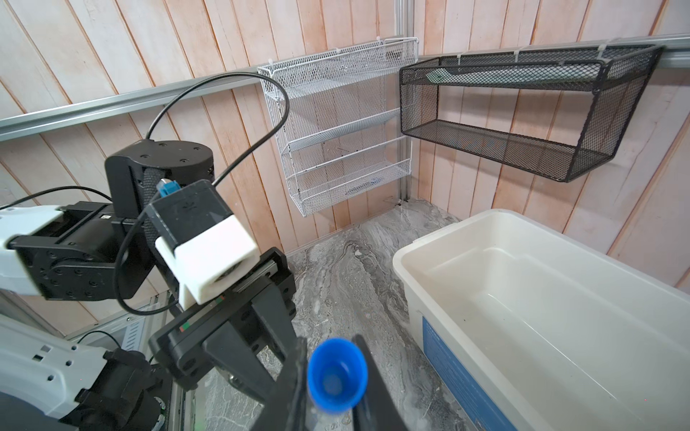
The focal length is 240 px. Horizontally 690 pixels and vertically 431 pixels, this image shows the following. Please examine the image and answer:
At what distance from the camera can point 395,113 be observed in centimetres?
56.9

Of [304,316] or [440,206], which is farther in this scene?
[440,206]

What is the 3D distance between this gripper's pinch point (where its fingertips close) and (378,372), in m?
0.028

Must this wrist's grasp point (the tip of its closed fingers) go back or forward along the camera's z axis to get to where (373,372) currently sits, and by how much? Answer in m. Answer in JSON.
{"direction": "back", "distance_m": 0.022}

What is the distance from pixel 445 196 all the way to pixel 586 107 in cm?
35.0

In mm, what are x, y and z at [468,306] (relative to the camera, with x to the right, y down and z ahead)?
(271, 172, 464)

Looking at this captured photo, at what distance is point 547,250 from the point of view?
1.179ft

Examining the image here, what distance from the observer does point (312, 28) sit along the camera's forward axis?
547 millimetres

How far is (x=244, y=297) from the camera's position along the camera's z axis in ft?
0.550

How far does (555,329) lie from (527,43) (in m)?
0.455

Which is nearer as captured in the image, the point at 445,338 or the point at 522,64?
the point at 445,338

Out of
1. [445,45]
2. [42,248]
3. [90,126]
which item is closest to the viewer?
[42,248]

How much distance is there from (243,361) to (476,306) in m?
0.470

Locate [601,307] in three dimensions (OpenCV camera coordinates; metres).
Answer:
(0.358, 0.118, 0.314)

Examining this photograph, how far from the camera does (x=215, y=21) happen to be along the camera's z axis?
0.473 metres

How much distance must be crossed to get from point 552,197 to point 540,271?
0.177 metres

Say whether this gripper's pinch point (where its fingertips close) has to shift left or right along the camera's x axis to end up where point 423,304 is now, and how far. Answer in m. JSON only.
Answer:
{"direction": "right", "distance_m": 0.121}

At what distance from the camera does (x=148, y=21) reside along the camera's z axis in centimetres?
43.4

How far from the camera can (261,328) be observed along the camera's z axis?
184mm

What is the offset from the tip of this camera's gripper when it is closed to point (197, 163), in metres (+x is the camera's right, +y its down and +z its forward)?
(-0.096, -0.084, 0.086)

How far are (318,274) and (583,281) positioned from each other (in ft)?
1.543

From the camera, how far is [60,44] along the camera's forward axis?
40.0cm

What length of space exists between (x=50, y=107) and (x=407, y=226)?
0.800 meters

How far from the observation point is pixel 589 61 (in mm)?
263

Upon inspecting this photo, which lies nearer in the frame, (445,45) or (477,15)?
(477,15)

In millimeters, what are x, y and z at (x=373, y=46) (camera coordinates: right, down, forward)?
(108, -360, 559)

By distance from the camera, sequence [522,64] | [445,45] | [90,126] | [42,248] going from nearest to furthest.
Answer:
[42,248], [522,64], [90,126], [445,45]
